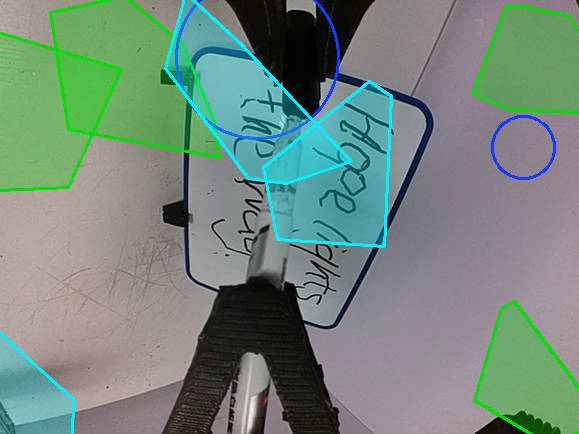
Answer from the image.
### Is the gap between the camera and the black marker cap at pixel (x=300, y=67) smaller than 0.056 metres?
no

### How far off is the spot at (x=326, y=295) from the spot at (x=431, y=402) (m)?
The vector from the spot at (x=431, y=402) to the spot at (x=326, y=295) has a length of 0.493 metres.

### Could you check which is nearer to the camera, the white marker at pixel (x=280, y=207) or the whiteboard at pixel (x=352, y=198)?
Of the white marker at pixel (x=280, y=207) and the whiteboard at pixel (x=352, y=198), the one in front from the camera's view is the white marker.

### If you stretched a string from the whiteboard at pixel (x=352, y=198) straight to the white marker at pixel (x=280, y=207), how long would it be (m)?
distance from the whiteboard at pixel (x=352, y=198) to the white marker at pixel (x=280, y=207) is roughly 0.201 metres

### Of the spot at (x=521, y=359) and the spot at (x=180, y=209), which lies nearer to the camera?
Measured from the camera, the closer of the spot at (x=521, y=359) and the spot at (x=180, y=209) is the spot at (x=180, y=209).

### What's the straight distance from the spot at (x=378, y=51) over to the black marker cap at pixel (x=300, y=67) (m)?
From the spot at (x=378, y=51) to the black marker cap at pixel (x=300, y=67) it is 0.433 metres.

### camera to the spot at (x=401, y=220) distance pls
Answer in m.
The spot at (x=401, y=220) has a depth from the camera of 0.650 metres.

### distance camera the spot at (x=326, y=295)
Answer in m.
In this image, the depth of the spot at (x=326, y=295) is roughly 0.348 metres.

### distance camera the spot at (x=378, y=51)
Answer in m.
The camera's distance to the spot at (x=378, y=51) comes out to 0.430 metres.

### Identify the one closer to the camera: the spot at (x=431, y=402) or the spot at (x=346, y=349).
Looking at the spot at (x=431, y=402) and the spot at (x=346, y=349), what sits nearer the lens is the spot at (x=431, y=402).

